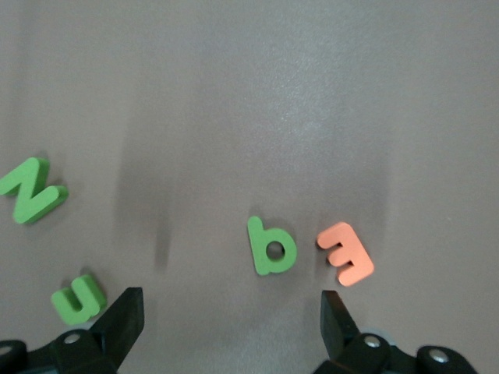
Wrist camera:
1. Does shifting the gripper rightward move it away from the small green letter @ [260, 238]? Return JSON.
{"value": false}
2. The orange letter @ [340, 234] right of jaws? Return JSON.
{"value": true}
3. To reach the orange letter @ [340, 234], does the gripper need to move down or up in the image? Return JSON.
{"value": "up"}
